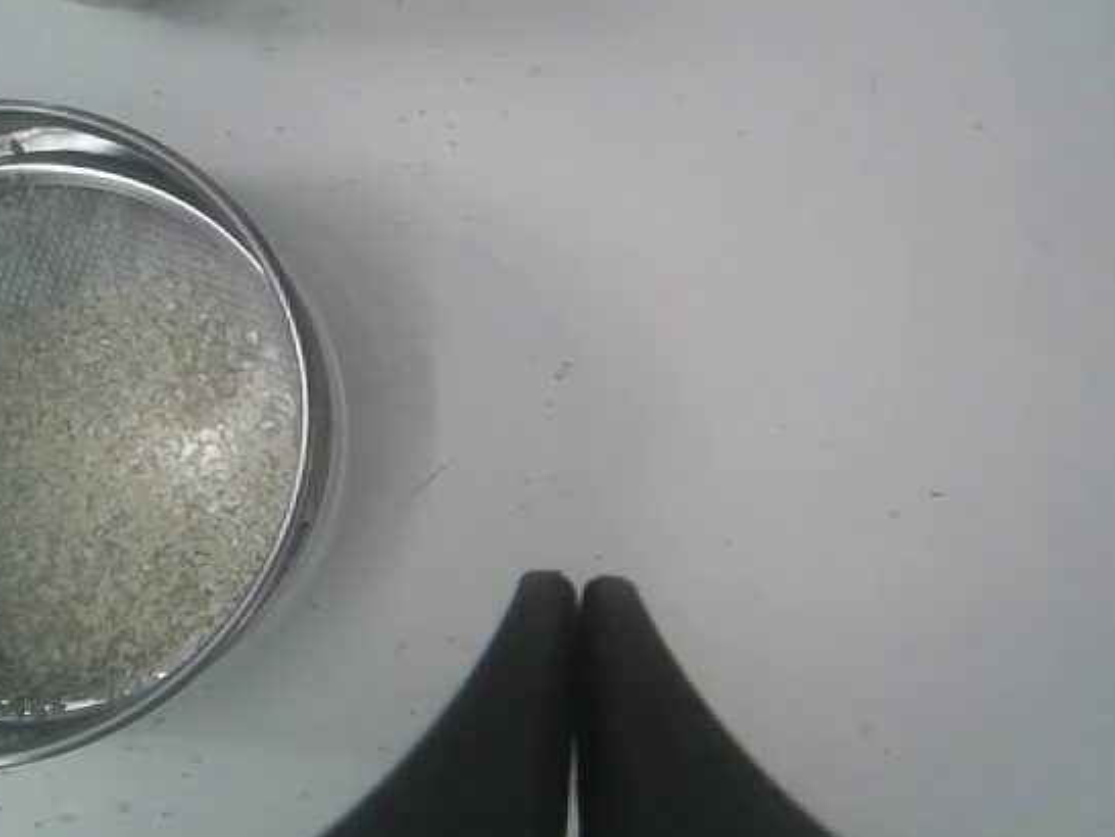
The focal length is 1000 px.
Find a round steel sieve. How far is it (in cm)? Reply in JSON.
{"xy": [321, 417], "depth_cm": 36.7}
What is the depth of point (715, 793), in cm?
7.8
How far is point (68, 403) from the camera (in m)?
0.38
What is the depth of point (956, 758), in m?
0.36
